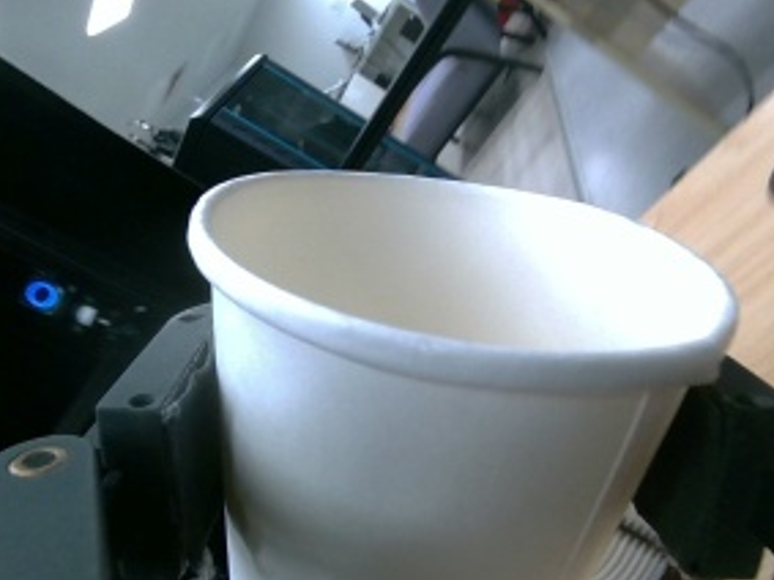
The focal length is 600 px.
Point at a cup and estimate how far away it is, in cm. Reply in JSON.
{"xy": [447, 378], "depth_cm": 5.2}
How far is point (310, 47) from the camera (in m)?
4.01
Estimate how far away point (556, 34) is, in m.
3.08
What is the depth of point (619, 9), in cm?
128.4
